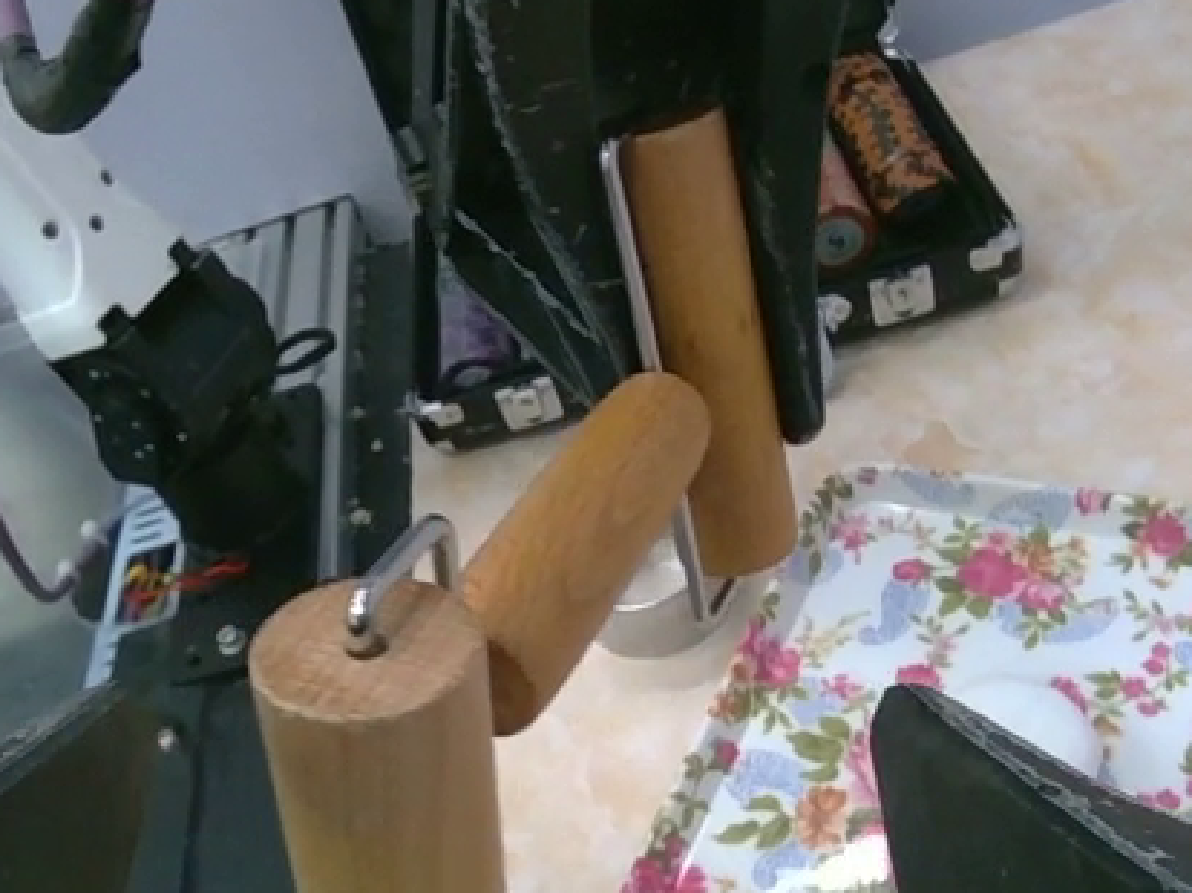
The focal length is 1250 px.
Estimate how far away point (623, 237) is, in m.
0.250
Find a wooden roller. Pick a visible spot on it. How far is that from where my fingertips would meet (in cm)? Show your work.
Where the fingertips would meet: at (511, 714), depth ≈ 14.9 cm
Wooden roller: at (675, 159), depth ≈ 24.5 cm
Forward = object depth - fingertip depth = 24.5 - 14.9 = 9.6 cm
Right of the fingertips ≈ 3.0 cm
Down from the fingertips ≈ -9.6 cm
Total distance = √(forward² + right² + down²) = √(9.6² + 3.0² + (-9.6)²) = 13.9 cm
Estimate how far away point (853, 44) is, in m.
0.705
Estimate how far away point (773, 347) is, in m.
0.274
